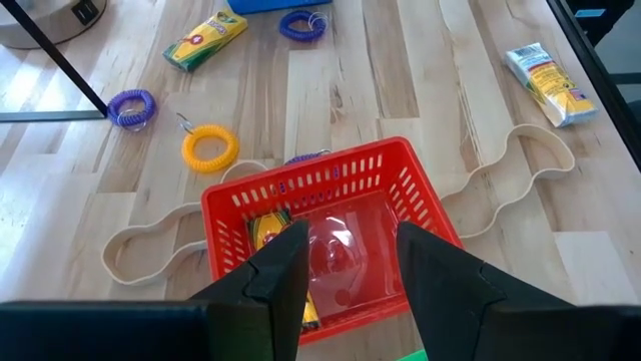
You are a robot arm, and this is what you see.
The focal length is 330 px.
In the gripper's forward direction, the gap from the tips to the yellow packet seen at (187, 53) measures 28 cm.
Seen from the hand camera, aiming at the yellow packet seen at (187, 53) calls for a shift up.
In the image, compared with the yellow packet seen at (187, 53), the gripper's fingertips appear lower.
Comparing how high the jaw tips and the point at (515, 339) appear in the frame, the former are higher.
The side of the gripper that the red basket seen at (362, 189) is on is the right.
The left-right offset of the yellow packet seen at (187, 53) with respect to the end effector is 16 cm left.
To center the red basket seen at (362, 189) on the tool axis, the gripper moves 2 cm right and 4 cm down.
